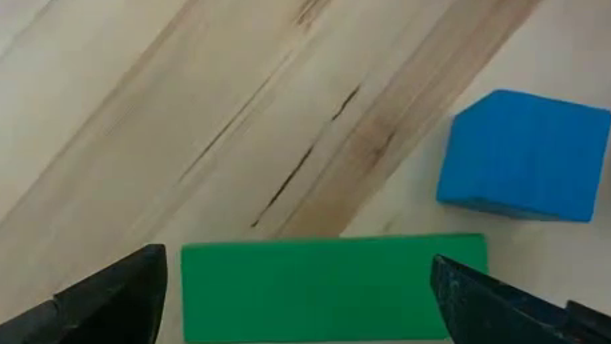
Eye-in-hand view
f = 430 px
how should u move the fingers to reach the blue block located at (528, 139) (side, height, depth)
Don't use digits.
Right by fifty-nine millimetres, then up by thirty millimetres, then forward by ten millimetres
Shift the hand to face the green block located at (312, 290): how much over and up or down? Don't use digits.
Right by seven millimetres, then down by seventeen millimetres
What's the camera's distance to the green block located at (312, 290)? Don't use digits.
One hundred twenty-eight millimetres
